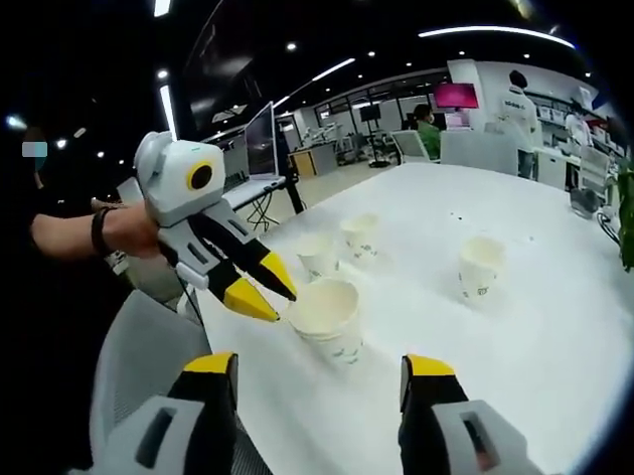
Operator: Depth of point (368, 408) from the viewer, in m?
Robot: 0.170 metres
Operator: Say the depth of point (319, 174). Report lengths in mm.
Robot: 4769 millimetres
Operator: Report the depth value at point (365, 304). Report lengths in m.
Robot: 0.313 metres
